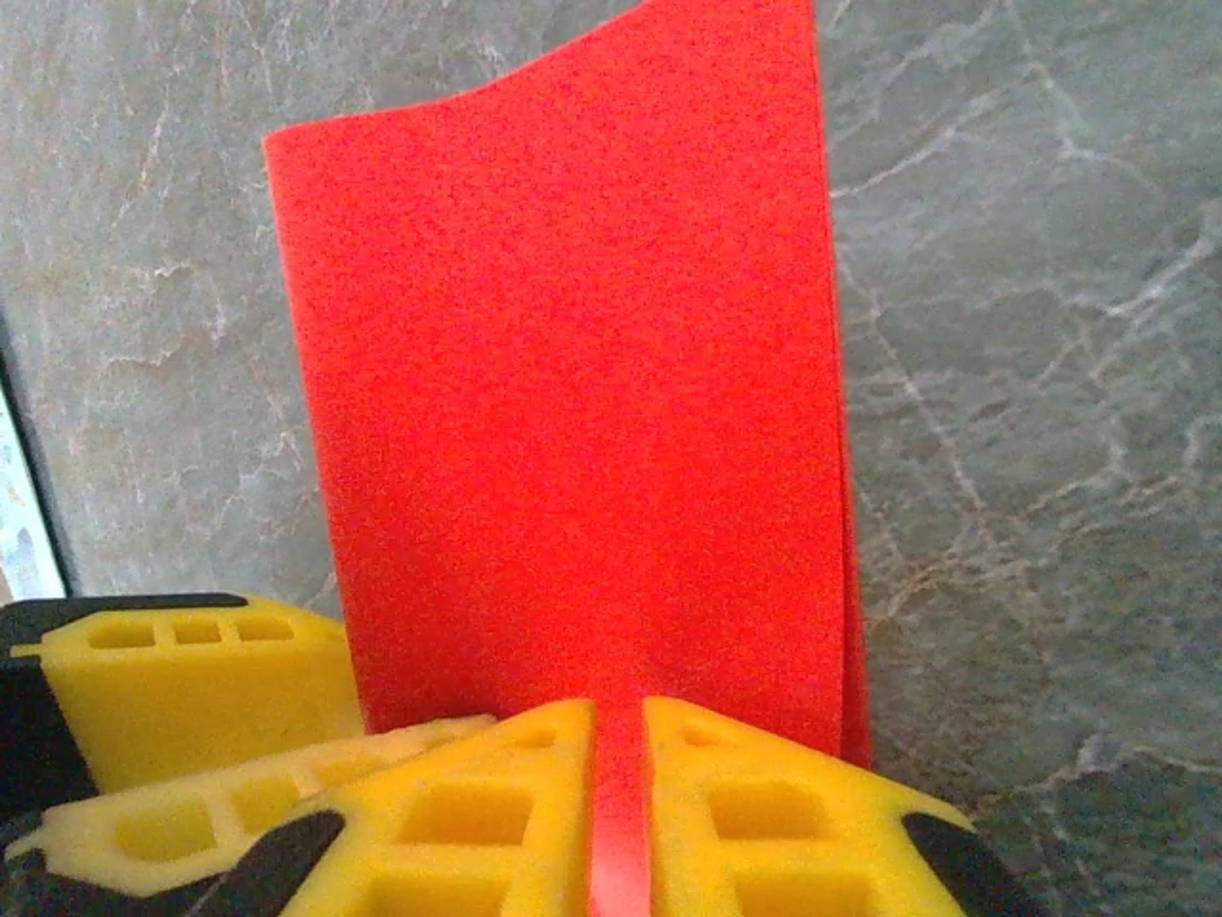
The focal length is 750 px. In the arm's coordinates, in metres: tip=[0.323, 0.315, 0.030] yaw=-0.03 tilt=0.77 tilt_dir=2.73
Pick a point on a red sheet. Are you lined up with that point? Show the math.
Red sheet: pixel (558, 272)
Where the gripper would land if it went straight down: (674, 701)
Error right in the picture ~ -0.021 m
Error up in the picture ~ 0.057 m
Picture right, in the arm's axes = (cos(yaw), sin(yaw)) = (cos(-0.03), sin(-0.03)) = (1.000, -0.030)
Picture up, in the arm's axes = (-sin(yaw), cos(yaw)) = (0.030, 1.000)
Move = error right * picture right + error up * picture up = -0.021 * (1.000, -0.030) + 0.057 * (0.030, 1.000) = (-0.019, 0.058) m
New position = tip + move = (0.323, 0.315) + (-0.019, 0.058) = (0.304, 0.373) m
Distance to move = sqrt((-0.019)**2 + 0.058**2) = 0.061 m
Lined up (within 0.02 m)? 0.061 >= 0.02, so no
